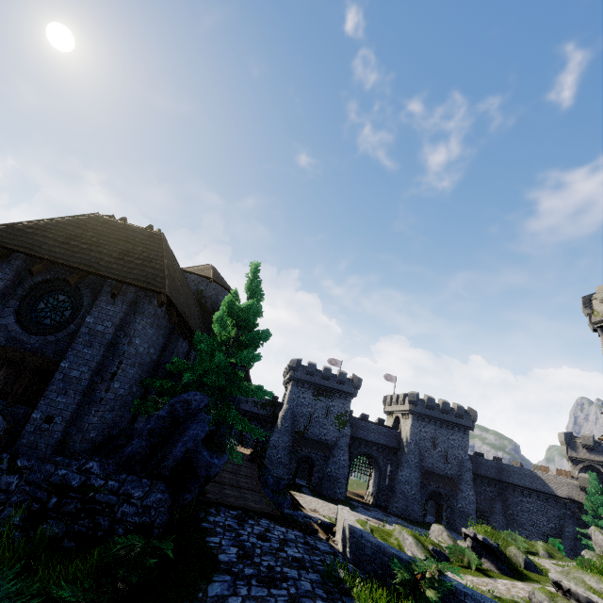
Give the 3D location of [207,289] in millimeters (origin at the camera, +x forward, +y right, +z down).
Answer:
(23922, -7438, -934)

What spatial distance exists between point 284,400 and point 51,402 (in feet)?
139

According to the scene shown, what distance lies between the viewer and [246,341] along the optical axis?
13.2 meters

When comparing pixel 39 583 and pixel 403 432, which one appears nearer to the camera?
pixel 39 583

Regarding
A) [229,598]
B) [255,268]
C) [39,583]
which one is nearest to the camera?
[229,598]

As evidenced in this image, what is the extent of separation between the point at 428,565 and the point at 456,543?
57.0 feet

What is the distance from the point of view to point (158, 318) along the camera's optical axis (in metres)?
11.5

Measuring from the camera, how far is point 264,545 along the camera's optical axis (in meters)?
7.93

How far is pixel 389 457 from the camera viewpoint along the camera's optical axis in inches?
1902

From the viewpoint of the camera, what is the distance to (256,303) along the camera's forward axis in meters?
13.6

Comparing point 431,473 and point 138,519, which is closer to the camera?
point 138,519

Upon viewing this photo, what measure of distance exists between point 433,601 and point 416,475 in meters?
45.1

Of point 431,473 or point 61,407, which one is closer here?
point 61,407

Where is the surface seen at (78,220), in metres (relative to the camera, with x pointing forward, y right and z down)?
(12.27, -9.07, -3.32)

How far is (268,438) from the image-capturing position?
46469 millimetres

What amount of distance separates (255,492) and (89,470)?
6.94 meters

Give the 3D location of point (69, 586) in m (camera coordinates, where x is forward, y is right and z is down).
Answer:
(5.66, -4.36, 5.35)

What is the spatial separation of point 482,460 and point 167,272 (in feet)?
187

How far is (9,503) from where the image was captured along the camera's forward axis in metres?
7.62

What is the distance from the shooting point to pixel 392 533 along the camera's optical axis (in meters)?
19.5

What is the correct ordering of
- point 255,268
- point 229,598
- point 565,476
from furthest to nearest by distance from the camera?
point 565,476, point 255,268, point 229,598

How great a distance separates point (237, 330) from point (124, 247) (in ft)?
18.4

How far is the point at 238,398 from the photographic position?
23.3m
